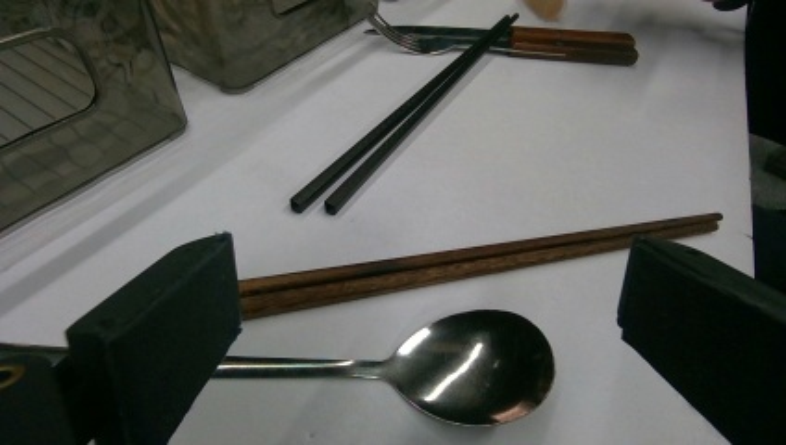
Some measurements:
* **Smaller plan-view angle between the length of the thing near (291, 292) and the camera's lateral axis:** 14°
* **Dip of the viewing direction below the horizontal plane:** 50°
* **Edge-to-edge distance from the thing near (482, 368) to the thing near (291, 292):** 0.6 inches
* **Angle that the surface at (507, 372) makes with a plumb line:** 85°
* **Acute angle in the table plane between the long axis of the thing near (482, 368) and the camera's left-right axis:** 1°
